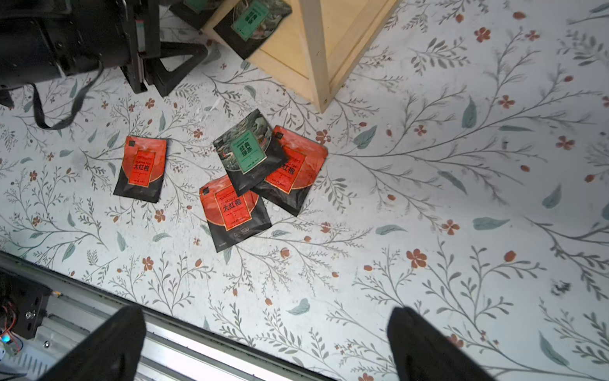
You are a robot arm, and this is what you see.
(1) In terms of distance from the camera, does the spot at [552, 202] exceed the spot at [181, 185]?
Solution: no
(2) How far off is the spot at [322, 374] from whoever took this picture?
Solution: 12.0in
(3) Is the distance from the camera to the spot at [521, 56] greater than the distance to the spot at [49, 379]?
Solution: yes
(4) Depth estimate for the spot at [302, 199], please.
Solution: 13.0in
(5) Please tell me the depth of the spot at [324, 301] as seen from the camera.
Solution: 12.3in
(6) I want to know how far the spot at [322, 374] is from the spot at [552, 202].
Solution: 11.2in
